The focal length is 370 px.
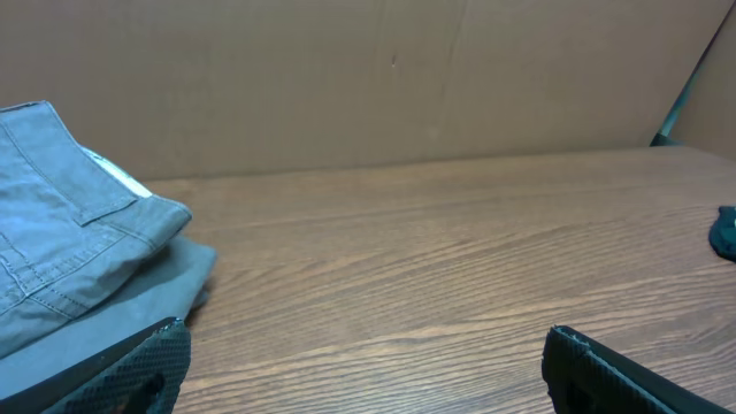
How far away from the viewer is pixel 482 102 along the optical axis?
2.211 ft

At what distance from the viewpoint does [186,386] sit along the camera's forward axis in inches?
10.64

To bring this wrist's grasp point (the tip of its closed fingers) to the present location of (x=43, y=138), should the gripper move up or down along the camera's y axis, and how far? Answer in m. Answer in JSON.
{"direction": "up", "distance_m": 0.094}

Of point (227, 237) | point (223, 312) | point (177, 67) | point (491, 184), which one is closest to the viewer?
point (223, 312)

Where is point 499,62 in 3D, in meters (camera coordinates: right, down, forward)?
(0.225, -0.250, 0.641)

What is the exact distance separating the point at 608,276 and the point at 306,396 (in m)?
0.355

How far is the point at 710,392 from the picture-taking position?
0.965 ft

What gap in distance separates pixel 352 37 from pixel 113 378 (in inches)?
21.54

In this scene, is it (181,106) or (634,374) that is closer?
(634,374)

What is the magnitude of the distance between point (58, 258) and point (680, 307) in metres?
0.545

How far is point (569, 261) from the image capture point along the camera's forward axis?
0.442m

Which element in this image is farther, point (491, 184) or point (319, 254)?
point (491, 184)

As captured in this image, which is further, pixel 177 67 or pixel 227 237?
pixel 177 67

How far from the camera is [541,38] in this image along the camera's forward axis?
0.641 meters

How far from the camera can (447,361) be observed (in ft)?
1.001

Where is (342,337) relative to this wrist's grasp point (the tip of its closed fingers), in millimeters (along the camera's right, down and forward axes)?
(-22, 77, 225)

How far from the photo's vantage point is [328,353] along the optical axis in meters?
0.305

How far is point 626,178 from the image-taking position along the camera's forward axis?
68.5cm

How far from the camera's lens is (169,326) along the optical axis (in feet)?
0.287

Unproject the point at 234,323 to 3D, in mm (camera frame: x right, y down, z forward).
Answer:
(-118, 101, 326)

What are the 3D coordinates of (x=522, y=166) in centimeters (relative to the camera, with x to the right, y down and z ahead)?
(29.3, -8.0, 71.1)

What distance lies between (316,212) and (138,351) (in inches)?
17.05

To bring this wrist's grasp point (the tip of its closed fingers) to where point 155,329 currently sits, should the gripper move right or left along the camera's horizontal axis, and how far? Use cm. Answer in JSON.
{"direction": "left", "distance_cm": 4.7}

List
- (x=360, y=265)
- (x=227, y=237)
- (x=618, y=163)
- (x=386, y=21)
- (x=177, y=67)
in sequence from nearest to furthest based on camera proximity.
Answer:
(x=360, y=265) < (x=227, y=237) < (x=177, y=67) < (x=386, y=21) < (x=618, y=163)

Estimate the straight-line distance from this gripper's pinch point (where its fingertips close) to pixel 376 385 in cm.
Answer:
21.1

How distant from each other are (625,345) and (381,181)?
385 millimetres

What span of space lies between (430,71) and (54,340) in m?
0.568
